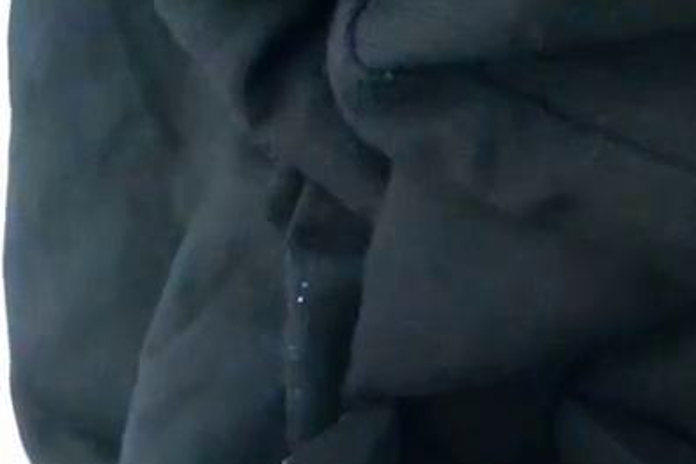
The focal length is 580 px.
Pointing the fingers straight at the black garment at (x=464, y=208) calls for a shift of 0.5 cm to the left and 4.2 cm up.
